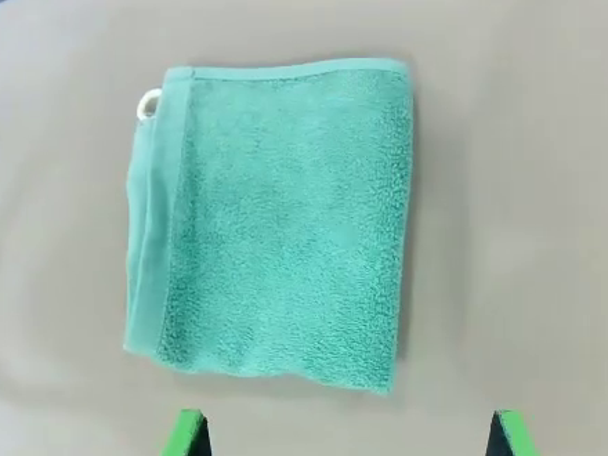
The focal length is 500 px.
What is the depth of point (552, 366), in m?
0.285
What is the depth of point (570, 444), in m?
0.288
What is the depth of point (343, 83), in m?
0.283
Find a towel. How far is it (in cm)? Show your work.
Location: (270, 223)
Edge pixels: (252, 376), (280, 66)
Size in pixels = √((280 - 252)² + (376 - 66)²) = 311 px
Real size ≈ 19.6 cm
Distance = focal length · real size / size in pixels = 500 · 19.6 / 311 = 31.5 cm
